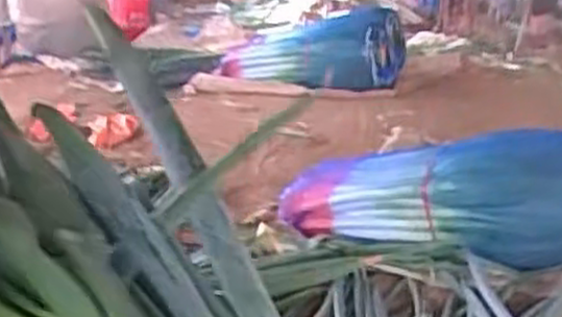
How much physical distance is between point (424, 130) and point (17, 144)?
6.500ft

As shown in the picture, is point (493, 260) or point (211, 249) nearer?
point (211, 249)

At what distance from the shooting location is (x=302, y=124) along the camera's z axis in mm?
2514

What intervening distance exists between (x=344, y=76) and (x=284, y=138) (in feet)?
2.198

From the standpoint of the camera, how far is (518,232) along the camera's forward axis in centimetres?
161.7

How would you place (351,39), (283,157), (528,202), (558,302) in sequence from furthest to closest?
(351,39)
(283,157)
(528,202)
(558,302)

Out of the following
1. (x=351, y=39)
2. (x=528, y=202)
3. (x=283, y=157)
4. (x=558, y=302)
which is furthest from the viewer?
(x=351, y=39)

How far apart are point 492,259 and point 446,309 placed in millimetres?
199

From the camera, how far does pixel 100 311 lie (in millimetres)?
432

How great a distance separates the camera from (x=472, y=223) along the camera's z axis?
1664 mm

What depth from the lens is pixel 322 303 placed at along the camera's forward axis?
1.529 meters

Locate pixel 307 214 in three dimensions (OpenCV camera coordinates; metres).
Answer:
(0.057, 0.122, 1.814)

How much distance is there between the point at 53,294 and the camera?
439 millimetres

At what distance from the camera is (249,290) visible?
1.773 ft

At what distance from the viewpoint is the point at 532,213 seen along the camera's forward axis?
1603 mm

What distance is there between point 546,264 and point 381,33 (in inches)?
49.69

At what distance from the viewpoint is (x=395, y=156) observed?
186.1 cm

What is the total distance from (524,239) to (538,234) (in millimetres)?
27

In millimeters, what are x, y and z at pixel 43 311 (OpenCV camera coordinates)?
(-127, 81, 440)

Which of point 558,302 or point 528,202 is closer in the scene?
point 558,302

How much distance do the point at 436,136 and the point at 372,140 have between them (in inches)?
8.27

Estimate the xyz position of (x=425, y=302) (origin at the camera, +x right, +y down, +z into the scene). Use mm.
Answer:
(270, 269, 1546)

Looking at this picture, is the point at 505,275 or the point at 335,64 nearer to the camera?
the point at 505,275
